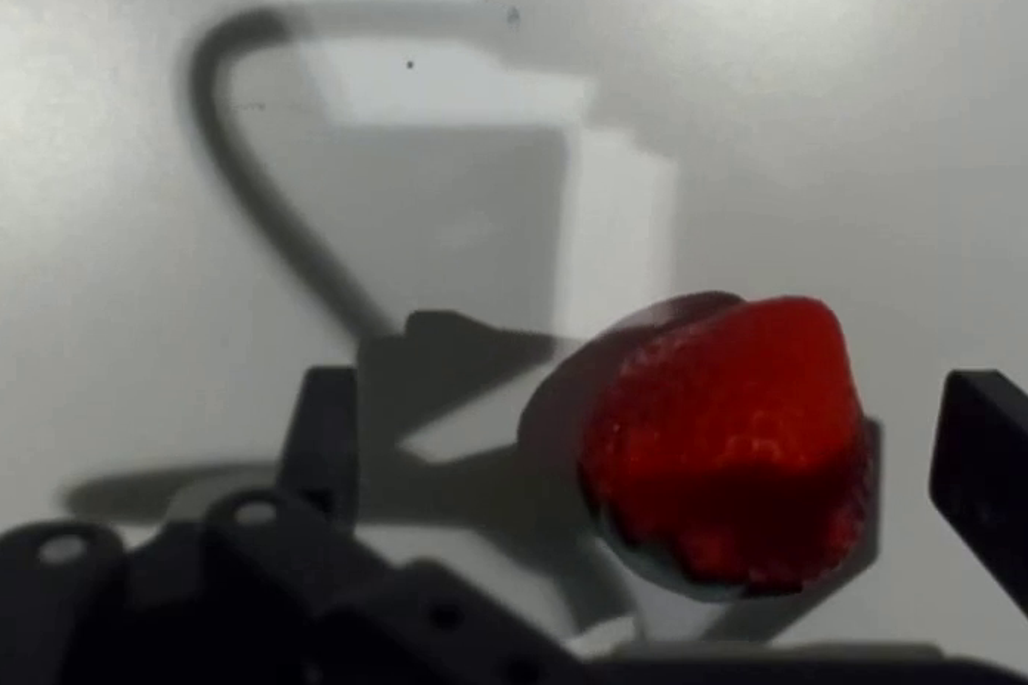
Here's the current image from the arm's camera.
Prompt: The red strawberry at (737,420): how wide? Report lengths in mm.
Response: 44 millimeters

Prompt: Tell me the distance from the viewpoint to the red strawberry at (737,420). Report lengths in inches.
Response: 6.2 inches

